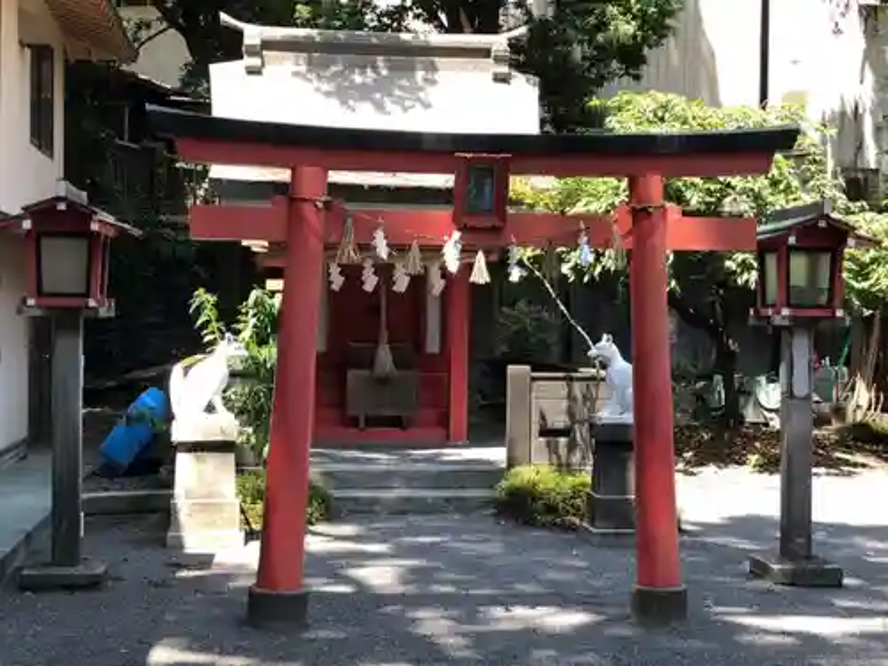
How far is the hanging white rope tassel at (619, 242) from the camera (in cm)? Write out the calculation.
Edge pixels: (615, 214), (615, 270)
Actual size ≈ 40.5 cm
Size in pixels = 270 - 214 = 56 px
Focal length ≈ 1130 px
Distance = focal length · actual size / size in pixels = 1130 · 40.5 / 56 = 817.2 cm
